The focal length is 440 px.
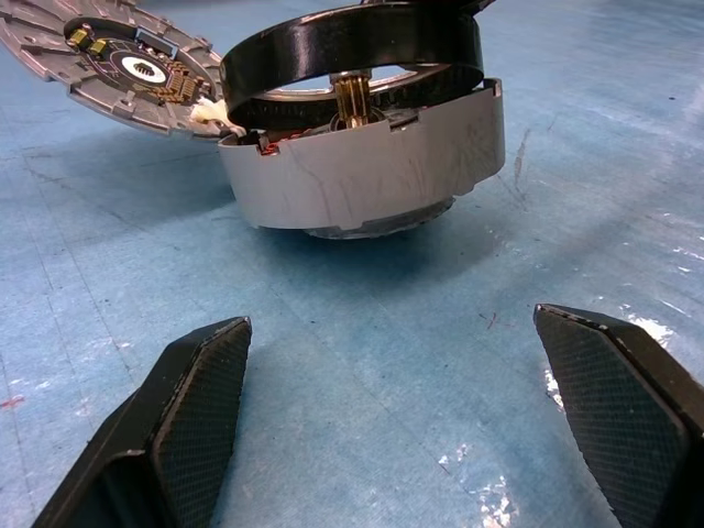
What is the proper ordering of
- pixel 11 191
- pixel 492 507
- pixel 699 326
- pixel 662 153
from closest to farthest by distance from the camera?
pixel 492 507 < pixel 699 326 < pixel 11 191 < pixel 662 153

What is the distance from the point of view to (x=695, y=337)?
0.425ft

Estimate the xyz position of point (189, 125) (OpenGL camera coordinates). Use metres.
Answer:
(-0.058, 0.050, -0.153)

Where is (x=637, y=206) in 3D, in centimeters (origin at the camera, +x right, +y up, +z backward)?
(12.2, 2.6, -18.3)

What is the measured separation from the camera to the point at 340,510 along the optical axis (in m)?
0.091

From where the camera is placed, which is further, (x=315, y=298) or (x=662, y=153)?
(x=662, y=153)

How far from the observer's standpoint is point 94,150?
206mm

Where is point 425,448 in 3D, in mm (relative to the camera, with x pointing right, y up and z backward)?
(17, -43, -102)

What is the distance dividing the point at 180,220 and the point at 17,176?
86 mm

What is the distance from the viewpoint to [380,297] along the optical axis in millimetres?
137

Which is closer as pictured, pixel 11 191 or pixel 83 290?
pixel 83 290

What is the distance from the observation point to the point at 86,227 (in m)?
0.162

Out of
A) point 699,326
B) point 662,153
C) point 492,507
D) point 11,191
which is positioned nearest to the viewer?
point 492,507

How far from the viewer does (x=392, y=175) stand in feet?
0.356

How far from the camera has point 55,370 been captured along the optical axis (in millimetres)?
115

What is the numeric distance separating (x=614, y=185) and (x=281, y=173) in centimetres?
16.2

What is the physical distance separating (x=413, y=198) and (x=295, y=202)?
0.101 ft

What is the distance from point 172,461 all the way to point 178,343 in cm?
2.5

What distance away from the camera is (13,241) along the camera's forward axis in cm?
15.4

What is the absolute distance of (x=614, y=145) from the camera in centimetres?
22.7

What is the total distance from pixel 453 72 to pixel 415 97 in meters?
0.013

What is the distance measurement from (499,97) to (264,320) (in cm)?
9.3
